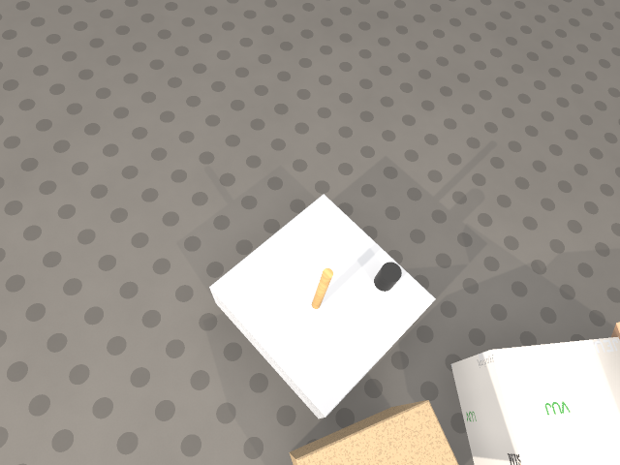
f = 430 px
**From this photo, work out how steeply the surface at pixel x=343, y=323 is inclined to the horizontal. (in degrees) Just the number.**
0

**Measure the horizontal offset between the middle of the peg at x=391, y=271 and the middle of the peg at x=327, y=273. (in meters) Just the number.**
0.047

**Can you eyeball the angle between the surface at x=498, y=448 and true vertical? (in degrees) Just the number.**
0

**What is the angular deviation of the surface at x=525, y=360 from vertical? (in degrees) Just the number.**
90

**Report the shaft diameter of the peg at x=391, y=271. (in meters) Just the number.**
0.013

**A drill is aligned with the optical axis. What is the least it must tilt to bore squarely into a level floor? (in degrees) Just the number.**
25

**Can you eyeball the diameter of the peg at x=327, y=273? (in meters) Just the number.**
0.005

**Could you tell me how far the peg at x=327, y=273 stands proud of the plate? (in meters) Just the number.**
0.059

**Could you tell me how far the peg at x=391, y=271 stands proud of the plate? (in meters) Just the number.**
0.019

